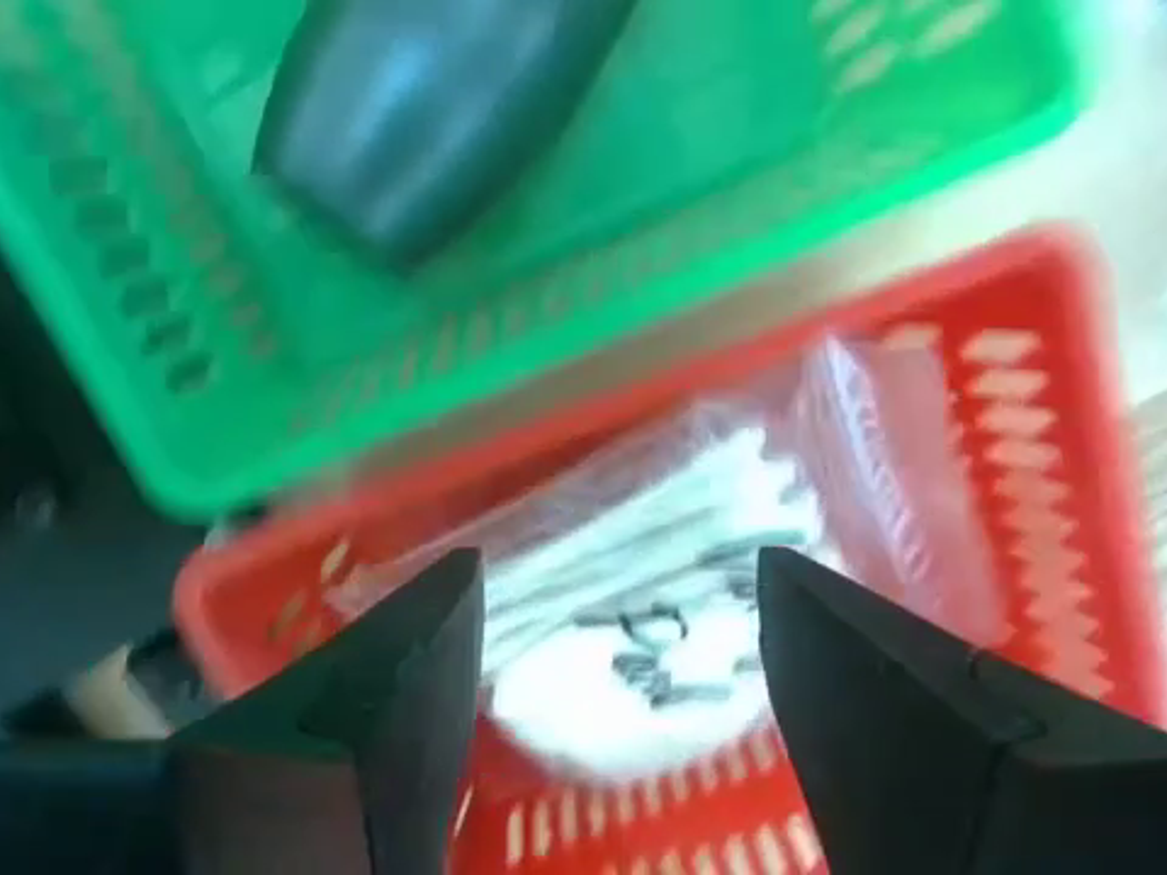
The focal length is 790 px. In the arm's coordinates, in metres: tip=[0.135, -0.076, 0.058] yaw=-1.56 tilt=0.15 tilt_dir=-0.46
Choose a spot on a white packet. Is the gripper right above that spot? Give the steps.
White packet: at (677, 635)
Spot straight below the gripper: (600, 502)
Offset right in the picture ≈ 0.017 m
Offset up in the picture ≈ -0.030 m
Picture right, in the arm's axes = (cos(yaw), sin(yaw)) = (cos(-1.56), sin(-1.56)) = (0.011, -1.000)
Picture up, in the arm's axes = (-sin(yaw), cos(yaw)) = (1.000, 0.011)
Move = offset right × picture right + offset up × picture up = 0.017 × (0.011, -1.000) + (-0.030) × (1.000, 0.011) = (-0.030, -0.017) m
New position = tip + move = (0.135, -0.076) + (-0.030, -0.017) = (0.105, -0.093) m
Distance to move = √((-0.030)² + (-0.017)²) = 0.034 m
Lined up (within 0.02 m)? 0.034 ≥ 0.02, so no
